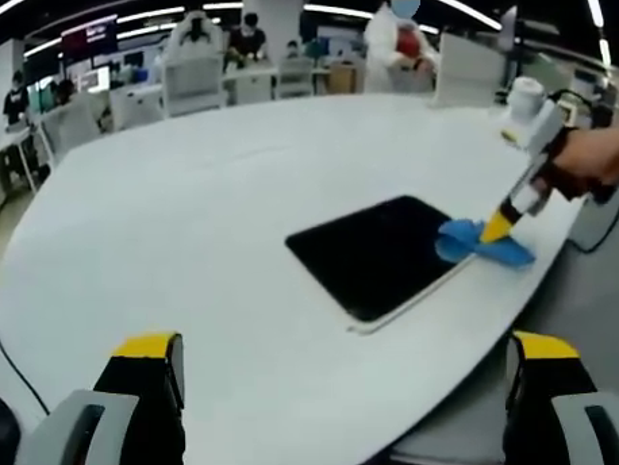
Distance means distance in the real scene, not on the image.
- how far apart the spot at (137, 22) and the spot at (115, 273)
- around 6020mm
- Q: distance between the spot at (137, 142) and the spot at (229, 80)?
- around 2427mm
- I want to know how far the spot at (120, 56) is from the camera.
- around 3825mm
